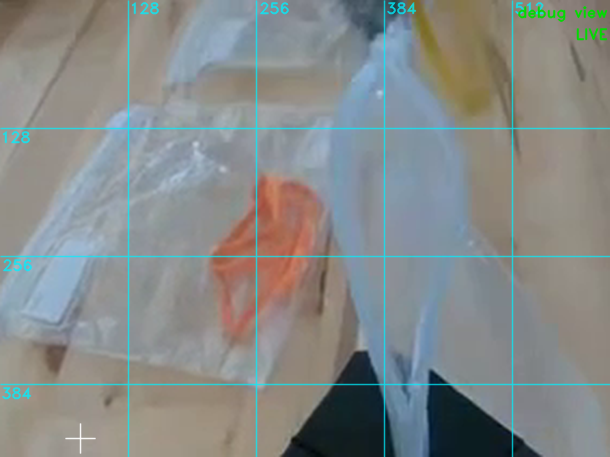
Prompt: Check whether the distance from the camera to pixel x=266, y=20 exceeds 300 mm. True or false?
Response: True.

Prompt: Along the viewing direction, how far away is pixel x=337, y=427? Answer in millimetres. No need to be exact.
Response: 76

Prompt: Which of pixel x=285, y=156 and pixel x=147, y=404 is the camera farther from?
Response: pixel x=285, y=156

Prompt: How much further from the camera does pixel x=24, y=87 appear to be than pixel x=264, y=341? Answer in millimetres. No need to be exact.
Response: 176

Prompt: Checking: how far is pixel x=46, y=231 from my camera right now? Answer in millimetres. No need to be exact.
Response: 365

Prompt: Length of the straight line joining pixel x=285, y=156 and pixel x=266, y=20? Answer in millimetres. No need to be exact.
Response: 129

